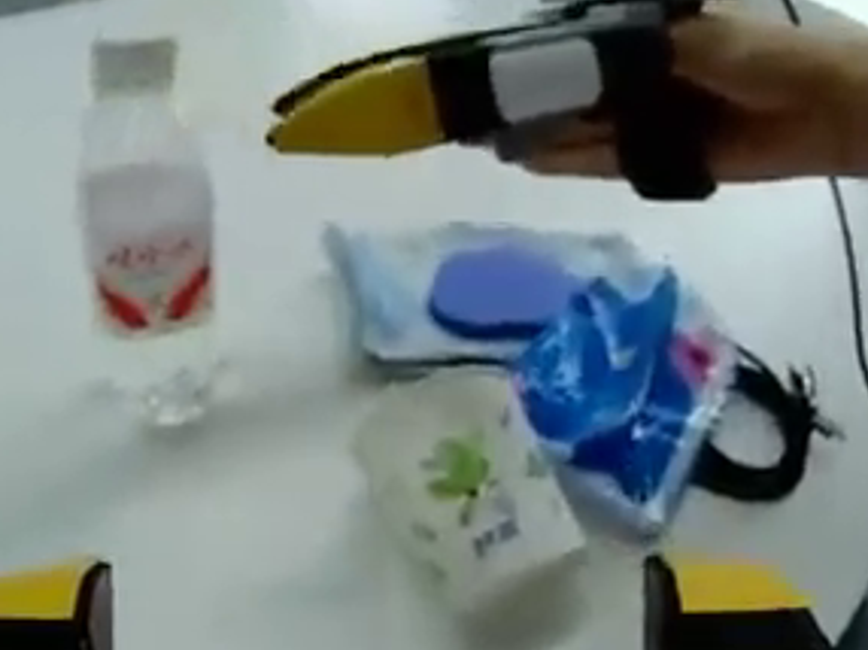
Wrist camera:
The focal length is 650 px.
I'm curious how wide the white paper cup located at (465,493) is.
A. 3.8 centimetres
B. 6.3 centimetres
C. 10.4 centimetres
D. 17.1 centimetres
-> B
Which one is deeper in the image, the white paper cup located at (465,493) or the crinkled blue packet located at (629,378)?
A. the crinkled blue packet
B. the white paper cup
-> A
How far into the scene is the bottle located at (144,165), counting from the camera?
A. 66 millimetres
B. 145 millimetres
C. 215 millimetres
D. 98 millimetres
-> C
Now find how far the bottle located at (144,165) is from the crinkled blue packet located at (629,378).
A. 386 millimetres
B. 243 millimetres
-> B
